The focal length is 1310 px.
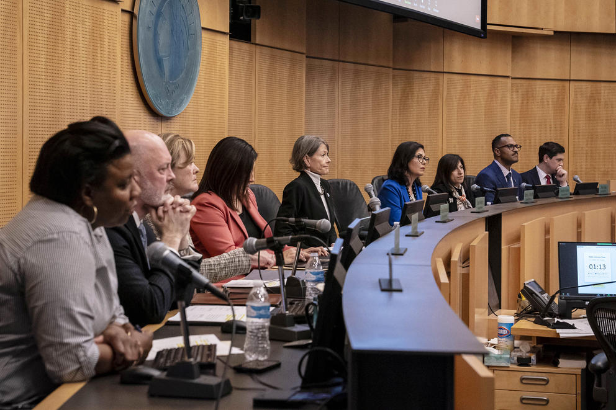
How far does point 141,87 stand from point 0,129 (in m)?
2.75

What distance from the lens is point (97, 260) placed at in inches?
127

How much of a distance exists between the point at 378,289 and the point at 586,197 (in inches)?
336

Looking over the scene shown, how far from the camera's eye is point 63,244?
294 centimetres

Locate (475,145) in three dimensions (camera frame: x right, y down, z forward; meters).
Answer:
(2.26, -0.81, 17.75)

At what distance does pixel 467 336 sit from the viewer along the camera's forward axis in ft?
7.65

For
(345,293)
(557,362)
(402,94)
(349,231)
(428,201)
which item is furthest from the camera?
(402,94)

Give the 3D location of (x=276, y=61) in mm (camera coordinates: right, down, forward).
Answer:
(-330, -1479, 13547)

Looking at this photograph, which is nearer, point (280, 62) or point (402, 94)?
point (280, 62)

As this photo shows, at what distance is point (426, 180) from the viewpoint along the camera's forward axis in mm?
17266

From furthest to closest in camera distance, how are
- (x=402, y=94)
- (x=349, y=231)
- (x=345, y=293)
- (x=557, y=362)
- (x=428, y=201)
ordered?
(x=402, y=94)
(x=428, y=201)
(x=557, y=362)
(x=349, y=231)
(x=345, y=293)

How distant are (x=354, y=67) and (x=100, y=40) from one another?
7924 millimetres

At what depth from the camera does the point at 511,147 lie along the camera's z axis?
532 inches

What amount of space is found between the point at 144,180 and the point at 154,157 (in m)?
0.09

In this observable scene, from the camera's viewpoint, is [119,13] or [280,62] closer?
[119,13]

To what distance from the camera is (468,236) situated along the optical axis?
7527mm

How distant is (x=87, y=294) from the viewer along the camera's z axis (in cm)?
295

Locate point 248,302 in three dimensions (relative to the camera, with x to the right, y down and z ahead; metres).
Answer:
(-0.17, 0.27, 3.66)

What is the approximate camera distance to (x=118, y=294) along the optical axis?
4062 mm

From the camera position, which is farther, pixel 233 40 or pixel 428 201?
pixel 233 40

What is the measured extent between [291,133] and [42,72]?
23.0 ft

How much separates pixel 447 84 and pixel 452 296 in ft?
39.4

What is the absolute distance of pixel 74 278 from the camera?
2.90 meters
